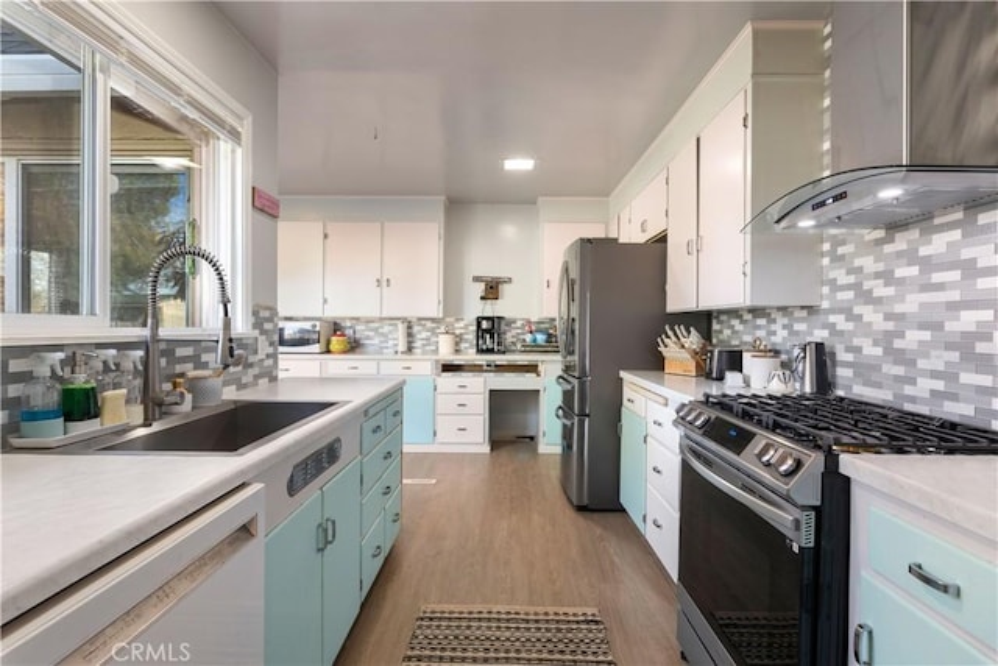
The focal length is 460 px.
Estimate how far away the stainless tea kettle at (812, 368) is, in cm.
180.3
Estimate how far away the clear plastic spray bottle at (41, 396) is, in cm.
108.1
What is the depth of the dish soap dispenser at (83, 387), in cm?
112.9
